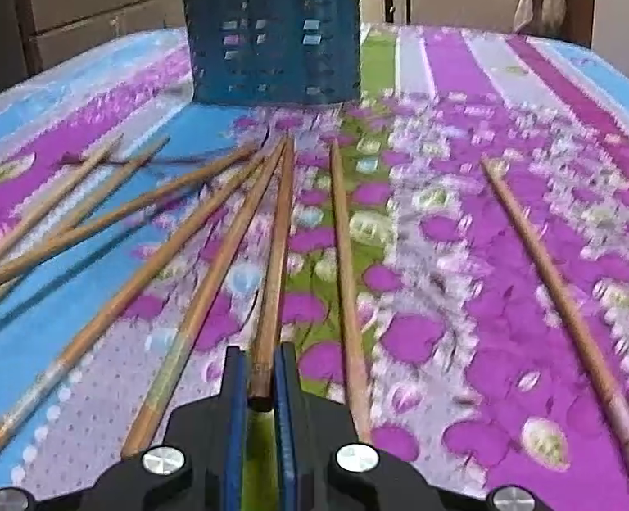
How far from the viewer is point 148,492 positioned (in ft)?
0.229

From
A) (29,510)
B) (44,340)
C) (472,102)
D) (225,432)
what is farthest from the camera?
(472,102)

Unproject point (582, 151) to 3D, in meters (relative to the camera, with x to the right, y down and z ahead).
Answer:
(0.192, -0.072, 0.316)

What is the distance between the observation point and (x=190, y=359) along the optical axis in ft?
0.558

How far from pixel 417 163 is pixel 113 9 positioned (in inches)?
42.47

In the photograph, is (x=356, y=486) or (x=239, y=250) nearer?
(x=356, y=486)

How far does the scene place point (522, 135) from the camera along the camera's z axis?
0.335 metres

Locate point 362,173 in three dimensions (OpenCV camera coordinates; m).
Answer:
(0.028, -0.047, 0.286)

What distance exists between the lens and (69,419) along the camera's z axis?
0.144 meters

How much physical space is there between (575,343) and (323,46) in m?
0.275

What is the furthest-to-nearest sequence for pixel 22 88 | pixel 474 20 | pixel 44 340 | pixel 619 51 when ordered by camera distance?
1. pixel 474 20
2. pixel 619 51
3. pixel 22 88
4. pixel 44 340

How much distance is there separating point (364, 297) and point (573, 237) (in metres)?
0.117

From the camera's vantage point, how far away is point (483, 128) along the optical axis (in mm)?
345

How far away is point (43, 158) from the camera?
0.328 m

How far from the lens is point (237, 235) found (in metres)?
0.227

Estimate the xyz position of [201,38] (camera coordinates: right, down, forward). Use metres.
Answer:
(-0.087, -0.174, 0.369)

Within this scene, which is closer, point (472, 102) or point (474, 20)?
point (472, 102)

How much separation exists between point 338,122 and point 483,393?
0.247 meters

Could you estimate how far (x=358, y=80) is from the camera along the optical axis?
383 millimetres

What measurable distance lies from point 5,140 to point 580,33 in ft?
5.092

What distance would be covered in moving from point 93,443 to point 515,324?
0.504 feet

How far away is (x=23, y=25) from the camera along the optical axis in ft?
2.659

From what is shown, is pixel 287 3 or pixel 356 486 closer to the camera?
pixel 356 486
